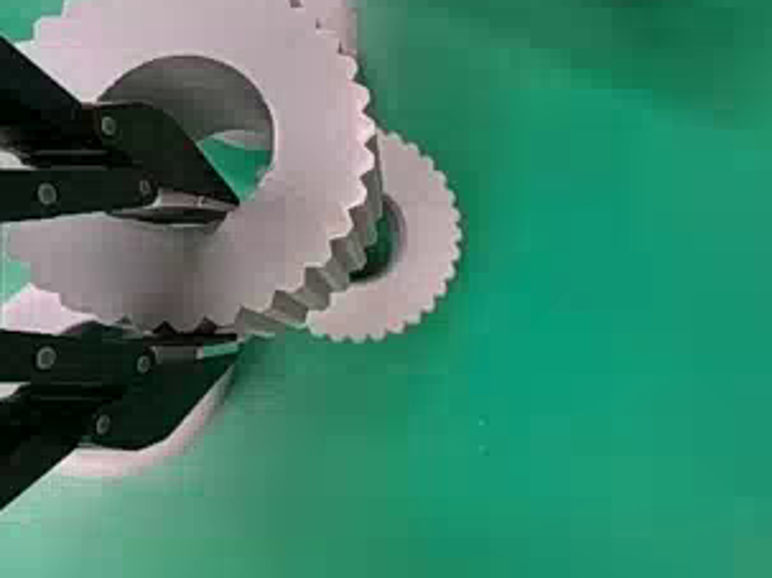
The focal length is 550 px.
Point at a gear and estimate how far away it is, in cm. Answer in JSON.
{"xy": [386, 304], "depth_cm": 27.4}
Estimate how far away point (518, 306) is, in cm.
34.6
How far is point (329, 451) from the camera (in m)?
0.322
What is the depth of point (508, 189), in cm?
33.9
